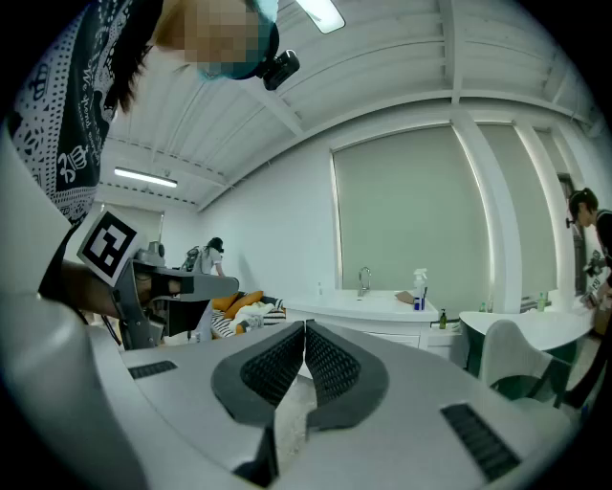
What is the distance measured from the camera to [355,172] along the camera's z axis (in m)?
1.54

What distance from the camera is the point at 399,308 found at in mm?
787

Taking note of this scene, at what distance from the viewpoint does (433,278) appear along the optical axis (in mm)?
1051

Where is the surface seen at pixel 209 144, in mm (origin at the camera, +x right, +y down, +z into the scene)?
(-1556, -1659, 1726)

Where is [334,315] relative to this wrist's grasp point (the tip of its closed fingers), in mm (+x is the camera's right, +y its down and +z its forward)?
(179, 371, 741)

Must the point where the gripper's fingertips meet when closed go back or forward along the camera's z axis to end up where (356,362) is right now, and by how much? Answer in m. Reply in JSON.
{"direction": "back", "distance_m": 0.050}

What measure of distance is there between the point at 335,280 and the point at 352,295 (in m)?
0.24

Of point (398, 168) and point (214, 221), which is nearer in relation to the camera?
point (398, 168)

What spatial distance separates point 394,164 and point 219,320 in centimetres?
278.8

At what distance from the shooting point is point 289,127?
1492 mm

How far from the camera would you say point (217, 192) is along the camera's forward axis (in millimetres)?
2916

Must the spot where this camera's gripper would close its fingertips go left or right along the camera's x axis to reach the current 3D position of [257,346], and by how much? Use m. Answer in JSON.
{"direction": "left", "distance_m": 0.021}

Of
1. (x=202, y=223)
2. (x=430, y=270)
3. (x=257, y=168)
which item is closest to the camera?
(x=430, y=270)

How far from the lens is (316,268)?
154.7 centimetres

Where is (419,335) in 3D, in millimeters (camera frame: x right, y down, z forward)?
(622, 483, 597)

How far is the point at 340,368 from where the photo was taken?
0.06m

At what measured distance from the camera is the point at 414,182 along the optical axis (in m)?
1.19

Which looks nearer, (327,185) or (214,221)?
(327,185)

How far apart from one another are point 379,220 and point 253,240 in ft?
5.87

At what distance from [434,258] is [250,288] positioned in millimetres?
2391

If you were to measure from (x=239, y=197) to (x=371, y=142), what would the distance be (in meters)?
2.42

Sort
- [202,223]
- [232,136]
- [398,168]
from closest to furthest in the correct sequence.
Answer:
[398,168]
[232,136]
[202,223]

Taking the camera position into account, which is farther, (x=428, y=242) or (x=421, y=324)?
(x=428, y=242)

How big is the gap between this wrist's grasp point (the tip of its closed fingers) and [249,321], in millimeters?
1322

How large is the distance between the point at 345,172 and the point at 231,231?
224.8 centimetres

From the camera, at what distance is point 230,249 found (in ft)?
8.28

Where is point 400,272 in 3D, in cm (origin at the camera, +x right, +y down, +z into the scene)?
(89.7, 22.9, 122.5)
